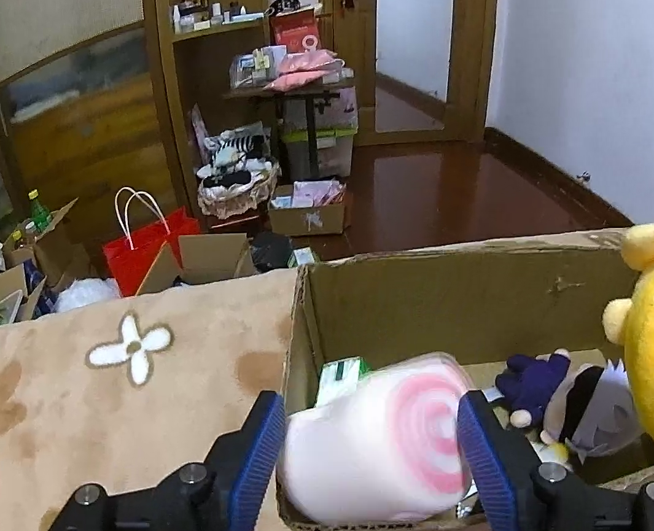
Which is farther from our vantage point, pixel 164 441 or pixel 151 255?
pixel 151 255

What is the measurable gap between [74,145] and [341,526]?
1.45m

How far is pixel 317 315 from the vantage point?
23.8 cm

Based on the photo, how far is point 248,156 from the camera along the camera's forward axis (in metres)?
1.23

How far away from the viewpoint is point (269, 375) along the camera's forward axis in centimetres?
28.6

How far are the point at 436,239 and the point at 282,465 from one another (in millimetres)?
1223

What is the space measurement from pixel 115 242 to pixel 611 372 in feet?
2.98

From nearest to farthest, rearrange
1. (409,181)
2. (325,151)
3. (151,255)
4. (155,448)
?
(155,448) < (151,255) < (325,151) < (409,181)

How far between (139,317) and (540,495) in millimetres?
381

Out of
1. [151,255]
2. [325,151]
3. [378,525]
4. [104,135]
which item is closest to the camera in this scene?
[378,525]

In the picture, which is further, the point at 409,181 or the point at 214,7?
the point at 409,181

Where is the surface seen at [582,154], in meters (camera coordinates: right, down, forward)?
(1.072, -0.512, 1.312)

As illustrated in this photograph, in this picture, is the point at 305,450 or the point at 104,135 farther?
the point at 104,135

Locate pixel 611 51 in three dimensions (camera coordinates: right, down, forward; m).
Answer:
(1.048, -0.876, 0.978)

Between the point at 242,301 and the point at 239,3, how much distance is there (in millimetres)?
1243

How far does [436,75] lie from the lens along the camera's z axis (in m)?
1.78

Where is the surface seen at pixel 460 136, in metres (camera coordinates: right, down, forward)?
(0.732, -0.747, 1.972)

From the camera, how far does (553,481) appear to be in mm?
60

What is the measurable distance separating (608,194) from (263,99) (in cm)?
137.3

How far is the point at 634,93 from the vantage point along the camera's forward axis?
945 mm

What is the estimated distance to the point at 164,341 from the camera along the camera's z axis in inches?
12.88

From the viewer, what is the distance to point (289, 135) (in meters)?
1.42

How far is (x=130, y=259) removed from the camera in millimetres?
739
